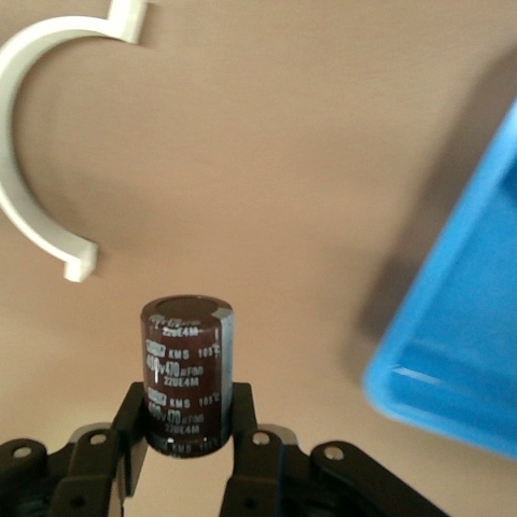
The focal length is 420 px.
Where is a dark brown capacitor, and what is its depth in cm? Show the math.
Pixel: (186, 365)
Edges: (187, 295), (187, 457)
Size in the image = 457 - 295 = 162 px
Actual size: about 5.1 cm
Depth = focal length * actual size / size in the image = 420 * 5.1 / 162 = 13.2 cm
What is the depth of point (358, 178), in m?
0.28
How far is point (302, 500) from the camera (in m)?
0.11
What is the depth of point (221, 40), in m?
0.26
